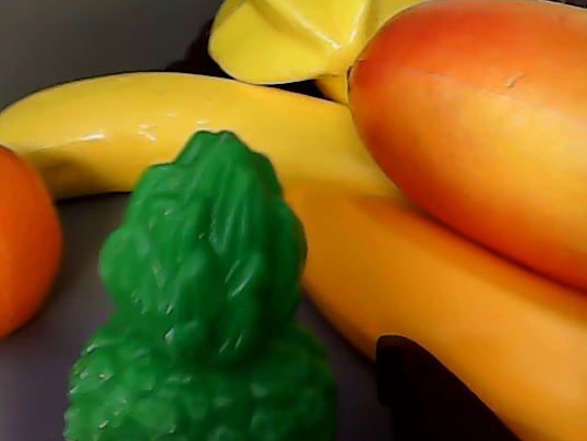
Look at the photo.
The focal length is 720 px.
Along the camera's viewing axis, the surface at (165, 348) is 3.5 inches out.
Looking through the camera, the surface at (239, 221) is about 3.3 inches away.
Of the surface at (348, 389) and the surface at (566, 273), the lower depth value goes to the surface at (566, 273).
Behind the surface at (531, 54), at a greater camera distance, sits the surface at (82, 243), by 3.5 inches.
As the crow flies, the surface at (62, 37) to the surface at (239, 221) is 8.3 inches.
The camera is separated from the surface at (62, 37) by 10.5 inches.
